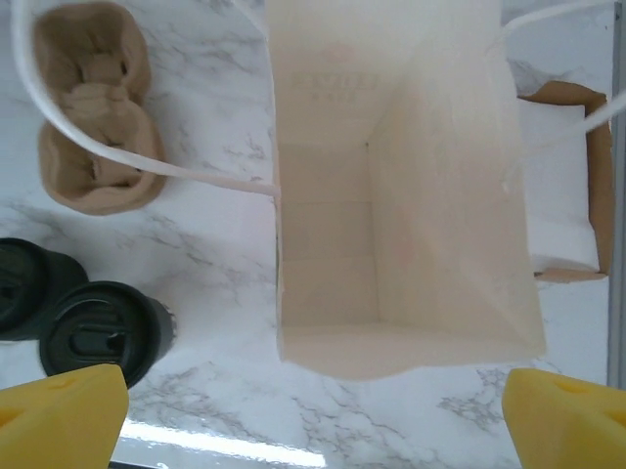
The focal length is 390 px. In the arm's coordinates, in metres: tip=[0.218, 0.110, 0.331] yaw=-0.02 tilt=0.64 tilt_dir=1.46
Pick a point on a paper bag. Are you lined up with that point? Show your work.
Paper bag: at (411, 195)
Going straight down, the gripper lands at: (305, 358)
Error right in the image ≈ 0.091 m
Error up in the image ≈ 0.115 m
Image right, in the arm's axes = (cos(yaw), sin(yaw)) = (cos(-0.02), sin(-0.02)) = (1.000, -0.020)
Image up, in the arm's axes = (-sin(yaw), cos(yaw)) = (0.020, 1.000)
Move = error right × image right + error up × image up = 0.091 × (1.000, -0.020) + 0.115 × (0.020, 1.000) = (0.093, 0.113) m
Target = tip + move = (0.218, 0.110) + (0.093, 0.113) = (0.311, 0.223) m
Distance to move = √(0.093² + 0.113²) = 0.146 m
Lined up (within 0.02 m)? 0.146 ≥ 0.02, so no
